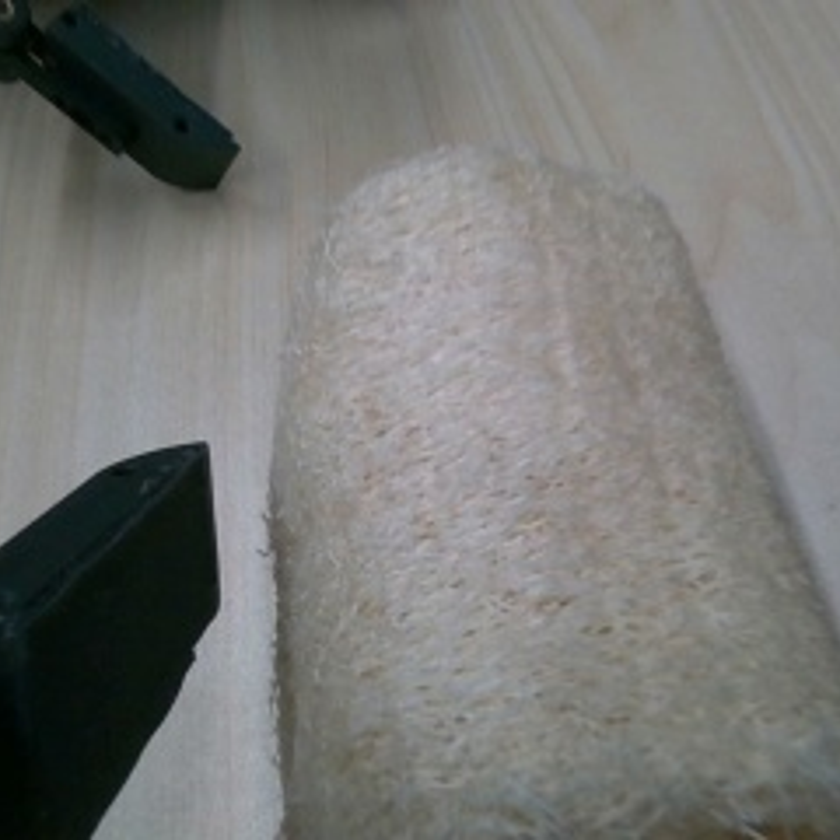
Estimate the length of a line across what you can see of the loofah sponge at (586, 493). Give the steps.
Physical size ≈ 5.5 cm
Opposite edges: (274, 493), (775, 493)
Size in pixels = 775 - 274 = 501 px
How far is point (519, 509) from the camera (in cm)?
7.1
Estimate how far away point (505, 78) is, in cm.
19.0
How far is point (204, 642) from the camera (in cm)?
12.9
